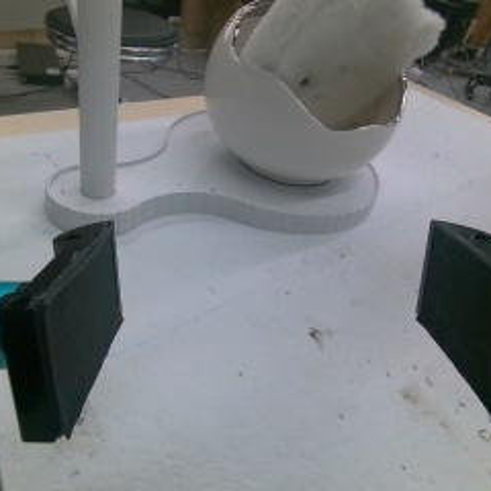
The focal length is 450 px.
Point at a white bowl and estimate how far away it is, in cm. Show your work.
Location: (299, 152)
Edge pixels: (209, 57), (379, 152)
Apparent span = sqrt((379 - 209)^2 + (152 - 57)^2) = 195 px
Actual span ≈ 12.5 cm
Depth = focal length * actual span / apparent span = 450 * 12.5 / 195 = 28.8 cm
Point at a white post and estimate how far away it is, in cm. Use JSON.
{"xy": [105, 84], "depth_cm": 22.0}
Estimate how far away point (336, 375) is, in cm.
20.7
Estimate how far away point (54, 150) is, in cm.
31.5
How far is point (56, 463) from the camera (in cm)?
15.3
